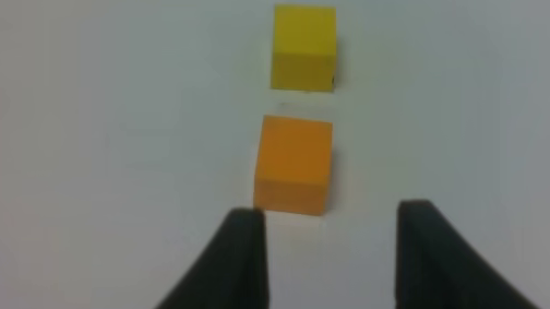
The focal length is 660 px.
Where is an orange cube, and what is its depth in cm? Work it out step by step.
Pixel: (293, 164)
Endpoints: (289, 212), (298, 119)
Span in pixels = sqrt((298 - 289)**2 + (212 - 119)**2) = 93 px
Physical span ~ 5.4 cm
Distance from the camera = focal length * physical span / span in pixels = 660 * 5.4 / 93 = 38.3 cm
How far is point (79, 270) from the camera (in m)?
0.360
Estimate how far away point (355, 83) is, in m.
0.451
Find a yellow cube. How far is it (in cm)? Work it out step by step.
Pixel: (303, 47)
Endpoints: (302, 89), (307, 6)
Span in pixels = sqrt((307 - 302)**2 + (89 - 6)**2) = 83 px
Physical span ~ 5.5 cm
Distance from the camera = focal length * physical span / span in pixels = 660 * 5.5 / 83 = 43.7 cm
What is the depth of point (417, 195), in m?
0.402
